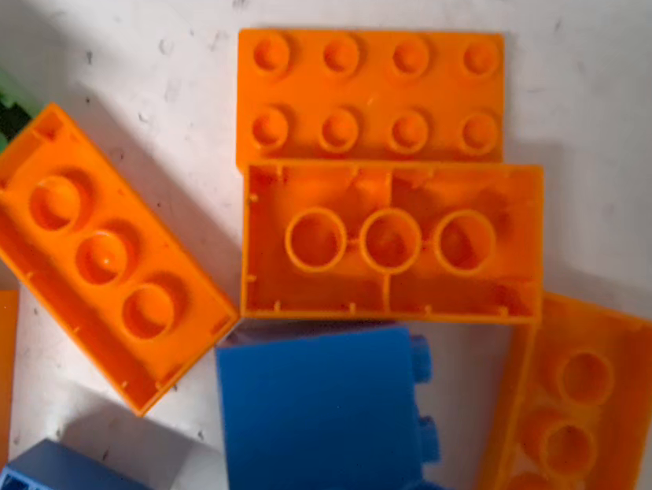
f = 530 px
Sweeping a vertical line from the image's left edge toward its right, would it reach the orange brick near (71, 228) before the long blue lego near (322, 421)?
Yes
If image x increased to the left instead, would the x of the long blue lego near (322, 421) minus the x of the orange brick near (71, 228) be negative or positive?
Negative
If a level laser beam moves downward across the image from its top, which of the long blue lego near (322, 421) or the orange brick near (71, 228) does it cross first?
The orange brick
